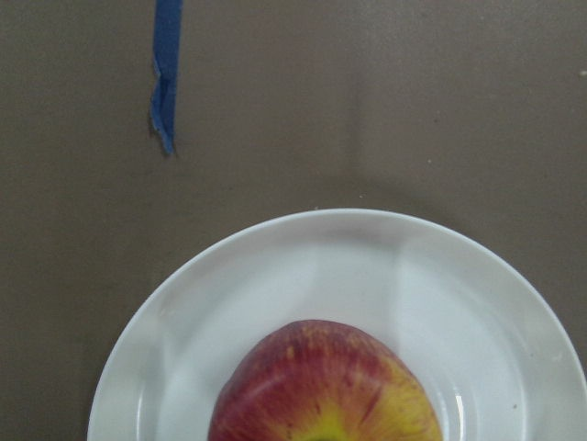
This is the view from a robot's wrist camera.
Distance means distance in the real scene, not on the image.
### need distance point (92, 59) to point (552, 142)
18.2 centimetres.

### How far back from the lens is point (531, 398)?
17.0 centimetres.

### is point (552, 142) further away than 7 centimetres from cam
Yes.

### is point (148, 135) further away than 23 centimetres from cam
No.

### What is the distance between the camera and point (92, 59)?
16.2 centimetres.

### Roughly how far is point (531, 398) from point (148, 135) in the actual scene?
18.4 centimetres.

